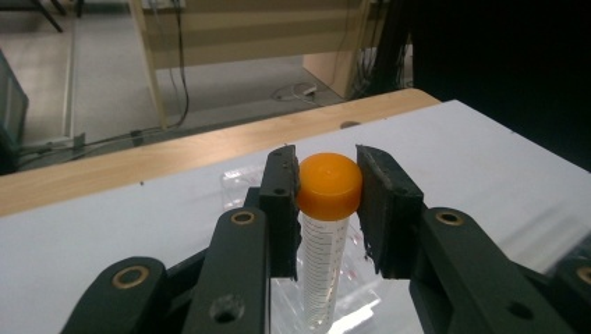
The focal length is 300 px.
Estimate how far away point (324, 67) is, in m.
2.065
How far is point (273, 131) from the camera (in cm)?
51.1
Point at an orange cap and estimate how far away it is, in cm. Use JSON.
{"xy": [329, 195], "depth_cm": 8.4}
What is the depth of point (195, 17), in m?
1.331
